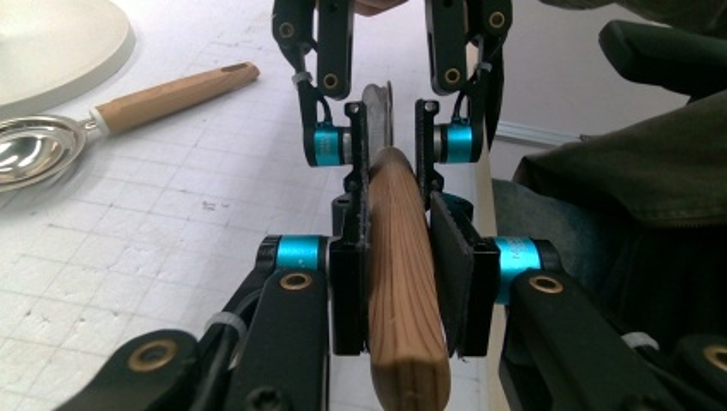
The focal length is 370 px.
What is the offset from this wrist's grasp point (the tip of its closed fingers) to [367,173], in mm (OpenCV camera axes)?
(-9, -17, 13)

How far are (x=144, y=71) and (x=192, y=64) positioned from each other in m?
0.038

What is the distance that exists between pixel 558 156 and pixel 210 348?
0.367 metres

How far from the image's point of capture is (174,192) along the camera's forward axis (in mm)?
224

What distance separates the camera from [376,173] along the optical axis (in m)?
0.124

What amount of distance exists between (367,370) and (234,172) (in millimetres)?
147

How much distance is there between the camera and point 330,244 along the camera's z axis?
8.1cm

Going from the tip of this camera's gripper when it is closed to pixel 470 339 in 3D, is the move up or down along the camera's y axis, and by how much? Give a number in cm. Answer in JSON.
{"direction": "down", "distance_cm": 2.2}

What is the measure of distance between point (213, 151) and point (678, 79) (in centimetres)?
34.5

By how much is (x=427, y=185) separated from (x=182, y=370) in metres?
0.099

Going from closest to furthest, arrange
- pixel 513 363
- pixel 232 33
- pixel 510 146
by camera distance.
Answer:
pixel 513 363, pixel 232 33, pixel 510 146

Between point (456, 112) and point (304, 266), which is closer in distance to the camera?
point (304, 266)

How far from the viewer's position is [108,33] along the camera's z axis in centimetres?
31.3

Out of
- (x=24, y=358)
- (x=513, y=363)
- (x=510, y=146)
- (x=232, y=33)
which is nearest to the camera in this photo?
(x=513, y=363)

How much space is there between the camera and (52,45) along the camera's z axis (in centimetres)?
29.5

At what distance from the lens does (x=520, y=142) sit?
107.4 cm

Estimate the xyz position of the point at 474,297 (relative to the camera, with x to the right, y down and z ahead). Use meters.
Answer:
(0.023, 0.019, 0.075)

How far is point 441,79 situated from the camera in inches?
4.95

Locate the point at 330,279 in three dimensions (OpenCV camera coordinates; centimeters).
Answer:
(-0.6, 1.6, 7.6)

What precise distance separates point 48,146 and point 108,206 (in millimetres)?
61

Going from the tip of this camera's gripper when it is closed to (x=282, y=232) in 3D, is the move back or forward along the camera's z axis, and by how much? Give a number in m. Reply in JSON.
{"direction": "forward", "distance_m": 0.099}

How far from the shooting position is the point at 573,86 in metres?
0.915

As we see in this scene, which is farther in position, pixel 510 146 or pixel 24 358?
pixel 510 146

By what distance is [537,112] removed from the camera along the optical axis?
3.279 feet

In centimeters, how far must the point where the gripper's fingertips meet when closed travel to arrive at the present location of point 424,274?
3.6

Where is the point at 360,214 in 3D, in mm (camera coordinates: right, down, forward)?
(0, 3, 91)

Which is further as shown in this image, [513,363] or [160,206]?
[160,206]
